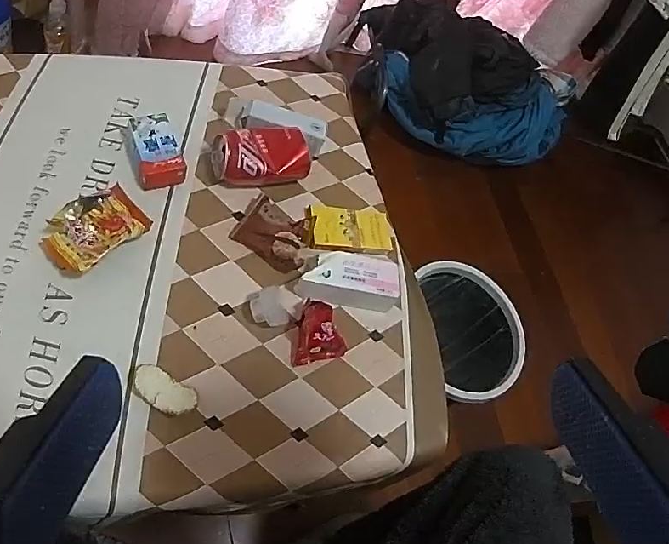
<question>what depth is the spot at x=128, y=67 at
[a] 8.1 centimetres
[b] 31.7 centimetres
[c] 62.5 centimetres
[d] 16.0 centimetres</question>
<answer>[c]</answer>
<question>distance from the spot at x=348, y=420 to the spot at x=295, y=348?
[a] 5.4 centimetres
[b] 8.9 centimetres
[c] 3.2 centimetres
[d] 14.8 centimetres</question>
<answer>[b]</answer>
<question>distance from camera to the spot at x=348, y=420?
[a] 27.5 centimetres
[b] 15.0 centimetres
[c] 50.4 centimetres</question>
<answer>[c]</answer>
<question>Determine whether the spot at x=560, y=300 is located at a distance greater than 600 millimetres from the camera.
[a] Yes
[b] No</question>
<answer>[a]</answer>
